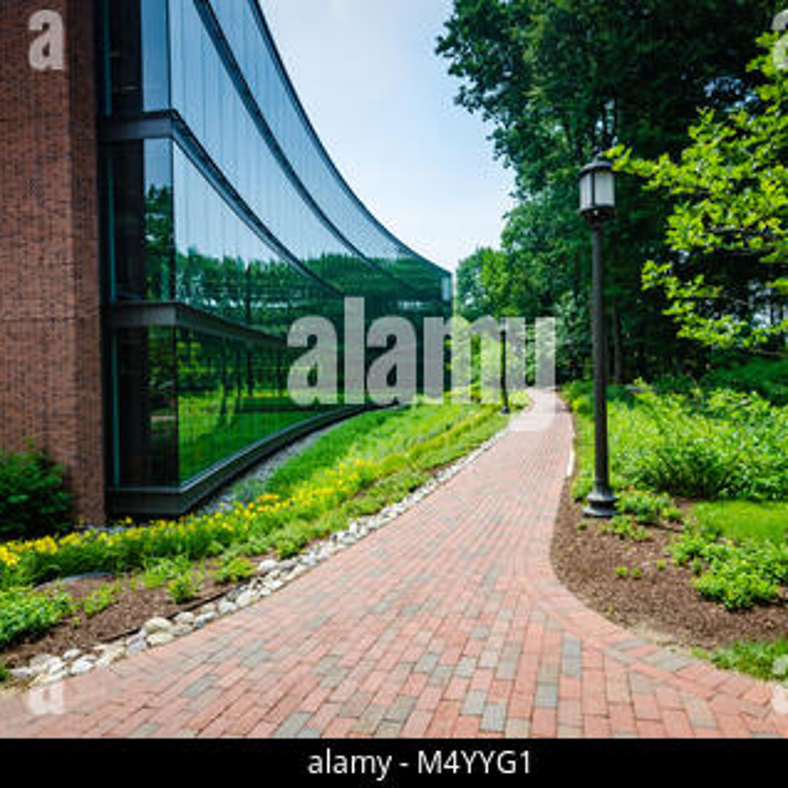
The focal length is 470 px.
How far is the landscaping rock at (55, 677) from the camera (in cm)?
325.4
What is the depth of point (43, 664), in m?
3.449
